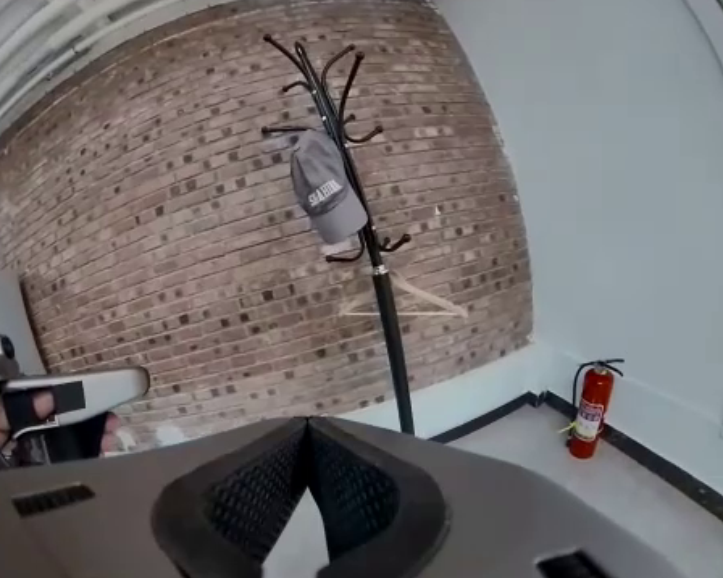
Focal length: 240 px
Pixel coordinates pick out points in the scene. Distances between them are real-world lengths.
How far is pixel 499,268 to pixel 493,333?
13.1 inches.
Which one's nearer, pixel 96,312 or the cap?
The cap.
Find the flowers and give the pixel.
I can't tell, because I don't see any flowers.
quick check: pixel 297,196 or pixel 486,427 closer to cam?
Pixel 297,196.
